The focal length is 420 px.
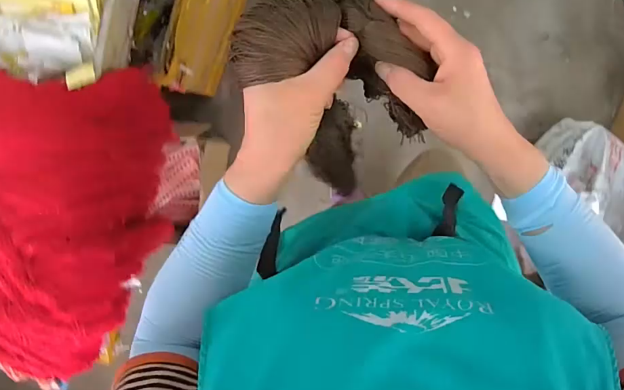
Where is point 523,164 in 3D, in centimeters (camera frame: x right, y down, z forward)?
(16.8, -2.2, 30.2)

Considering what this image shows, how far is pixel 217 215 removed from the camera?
0.34 m

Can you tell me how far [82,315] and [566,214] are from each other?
2.163 feet

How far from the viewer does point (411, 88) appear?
306mm

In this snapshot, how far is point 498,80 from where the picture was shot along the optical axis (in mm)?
1254

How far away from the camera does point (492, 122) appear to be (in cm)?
29.6

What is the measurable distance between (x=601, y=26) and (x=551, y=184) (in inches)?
53.26

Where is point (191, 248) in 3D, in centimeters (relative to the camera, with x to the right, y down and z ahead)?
(-10.3, 4.7, 34.5)

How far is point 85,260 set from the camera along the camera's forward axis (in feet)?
1.88

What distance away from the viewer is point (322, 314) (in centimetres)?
24.4

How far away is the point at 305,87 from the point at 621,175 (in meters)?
1.07

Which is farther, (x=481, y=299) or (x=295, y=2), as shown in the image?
(x=295, y=2)

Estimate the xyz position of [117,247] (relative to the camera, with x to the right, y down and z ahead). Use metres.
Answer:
(-0.317, 0.090, 0.628)

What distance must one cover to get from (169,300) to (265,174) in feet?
0.49

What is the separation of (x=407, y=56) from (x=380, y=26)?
0.105ft

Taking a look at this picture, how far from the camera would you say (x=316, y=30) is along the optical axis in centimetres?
29.6

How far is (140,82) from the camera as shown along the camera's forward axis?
72.2cm

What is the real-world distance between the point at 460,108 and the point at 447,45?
0.05 meters

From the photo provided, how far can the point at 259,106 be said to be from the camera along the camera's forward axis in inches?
12.30
